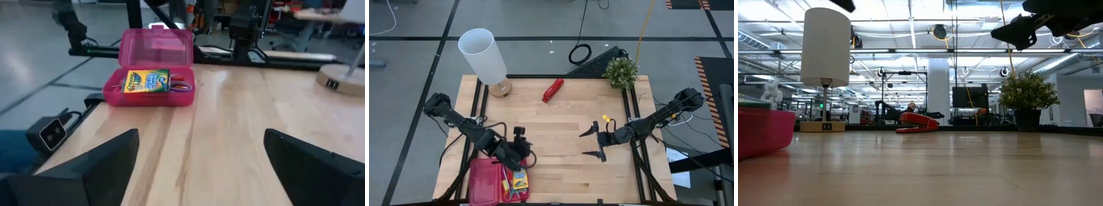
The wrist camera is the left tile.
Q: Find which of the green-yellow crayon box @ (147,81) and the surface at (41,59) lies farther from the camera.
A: The surface at (41,59) lies farther out.
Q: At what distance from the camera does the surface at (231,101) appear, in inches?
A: Its depth is about 17.9 inches.
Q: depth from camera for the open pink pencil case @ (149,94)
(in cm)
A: That's 41.1 centimetres.
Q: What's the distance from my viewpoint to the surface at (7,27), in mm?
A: It's 4095 millimetres away.
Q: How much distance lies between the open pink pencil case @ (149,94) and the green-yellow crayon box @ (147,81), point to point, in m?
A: About 0.034 metres.
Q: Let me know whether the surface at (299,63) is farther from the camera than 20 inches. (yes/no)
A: yes
